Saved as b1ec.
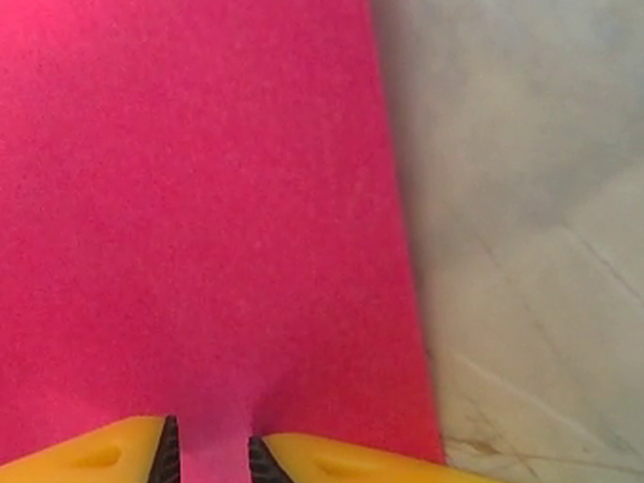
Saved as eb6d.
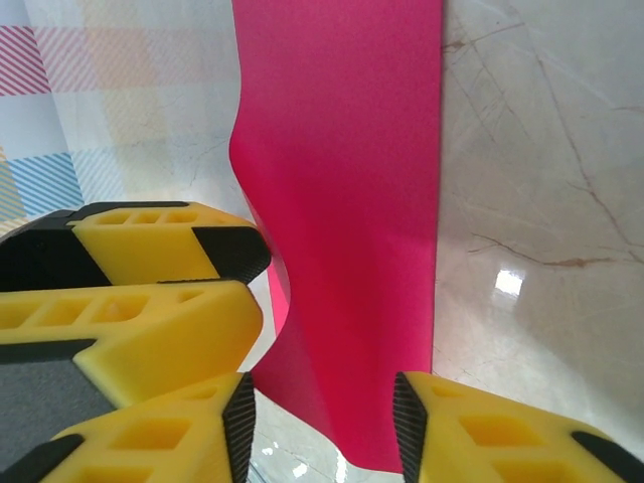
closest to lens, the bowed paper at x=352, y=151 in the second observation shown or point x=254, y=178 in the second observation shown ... bowed paper at x=352, y=151 in the second observation shown
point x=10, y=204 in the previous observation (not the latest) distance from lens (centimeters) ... 8.1
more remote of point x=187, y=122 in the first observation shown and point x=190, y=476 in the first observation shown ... point x=190, y=476 in the first observation shown
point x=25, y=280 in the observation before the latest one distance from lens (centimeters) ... 8.4
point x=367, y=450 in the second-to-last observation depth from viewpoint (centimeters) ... 8.1
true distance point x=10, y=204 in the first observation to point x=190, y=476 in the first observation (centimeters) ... 3.8
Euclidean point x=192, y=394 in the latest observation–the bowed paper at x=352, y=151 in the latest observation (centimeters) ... 8.2
